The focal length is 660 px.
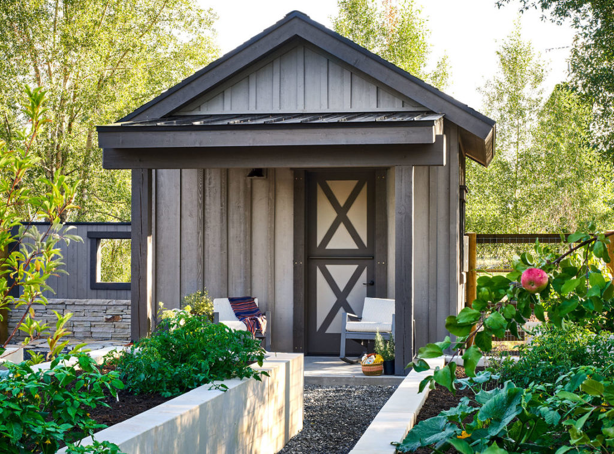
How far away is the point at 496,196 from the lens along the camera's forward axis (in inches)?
891

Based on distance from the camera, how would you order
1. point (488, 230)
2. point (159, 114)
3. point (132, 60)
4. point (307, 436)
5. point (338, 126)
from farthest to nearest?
1. point (488, 230)
2. point (132, 60)
3. point (159, 114)
4. point (338, 126)
5. point (307, 436)

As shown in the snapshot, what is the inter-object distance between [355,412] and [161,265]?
377 centimetres

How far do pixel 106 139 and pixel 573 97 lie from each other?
17.3 metres

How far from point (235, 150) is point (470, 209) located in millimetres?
16787

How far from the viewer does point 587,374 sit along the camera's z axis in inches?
106

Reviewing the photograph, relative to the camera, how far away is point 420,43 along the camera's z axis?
2341 cm

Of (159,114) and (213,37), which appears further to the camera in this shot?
(213,37)

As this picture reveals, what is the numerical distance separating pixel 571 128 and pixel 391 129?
16576mm

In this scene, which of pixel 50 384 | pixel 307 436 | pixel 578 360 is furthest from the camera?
pixel 307 436

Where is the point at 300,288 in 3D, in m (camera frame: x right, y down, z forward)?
(-0.08, 0.79, 8.45)

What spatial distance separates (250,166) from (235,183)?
124cm

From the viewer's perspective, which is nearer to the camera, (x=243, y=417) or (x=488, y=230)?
(x=243, y=417)

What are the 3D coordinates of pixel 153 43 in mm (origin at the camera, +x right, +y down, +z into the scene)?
(-4639, -5535, 19844)

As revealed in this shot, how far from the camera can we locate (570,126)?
21469mm

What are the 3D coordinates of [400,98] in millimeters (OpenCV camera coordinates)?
(1129, -1554, 7969)

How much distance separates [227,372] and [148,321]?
10.8 ft

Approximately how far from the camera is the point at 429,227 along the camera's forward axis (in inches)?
314

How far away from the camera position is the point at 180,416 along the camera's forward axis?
3.56m

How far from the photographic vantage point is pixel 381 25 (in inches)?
947

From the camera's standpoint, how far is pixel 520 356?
174 inches

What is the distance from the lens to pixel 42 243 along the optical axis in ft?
8.59

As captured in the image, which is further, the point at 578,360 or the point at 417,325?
the point at 417,325
